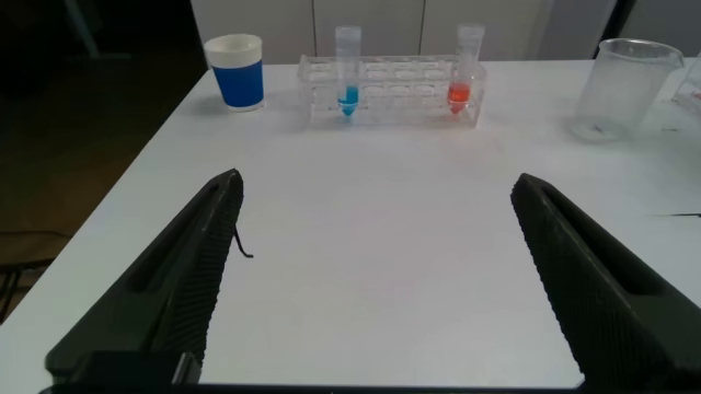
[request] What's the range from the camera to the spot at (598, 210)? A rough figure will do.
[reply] 35 cm
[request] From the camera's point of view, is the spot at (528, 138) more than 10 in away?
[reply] yes
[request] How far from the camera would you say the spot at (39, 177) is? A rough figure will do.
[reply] 173 cm
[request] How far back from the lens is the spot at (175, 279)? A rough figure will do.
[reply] 8 cm
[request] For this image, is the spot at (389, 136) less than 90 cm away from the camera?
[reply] yes
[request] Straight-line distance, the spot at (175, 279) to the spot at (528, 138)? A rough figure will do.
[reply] 47 cm
